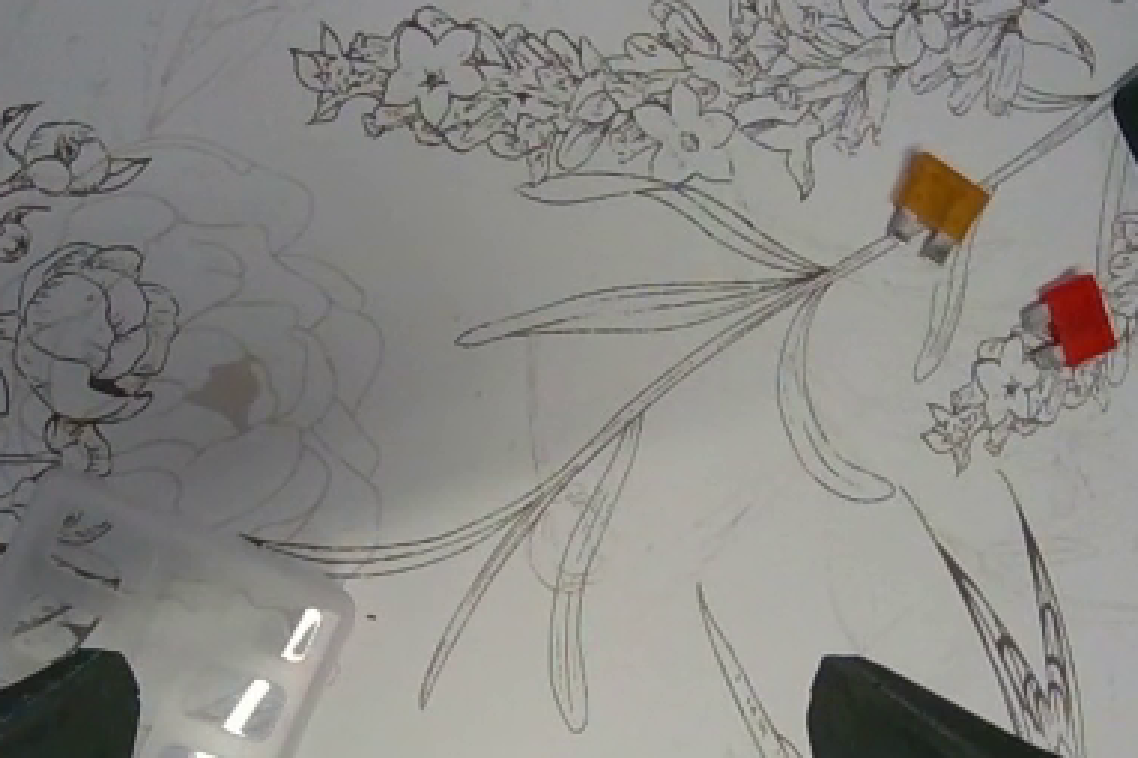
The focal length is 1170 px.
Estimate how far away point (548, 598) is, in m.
0.240
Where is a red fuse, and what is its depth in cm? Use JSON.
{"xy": [1067, 314], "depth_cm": 26.6}
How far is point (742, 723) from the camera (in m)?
0.254
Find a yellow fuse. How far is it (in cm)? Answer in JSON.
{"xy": [936, 201], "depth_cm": 25.5}
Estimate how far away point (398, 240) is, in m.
0.226
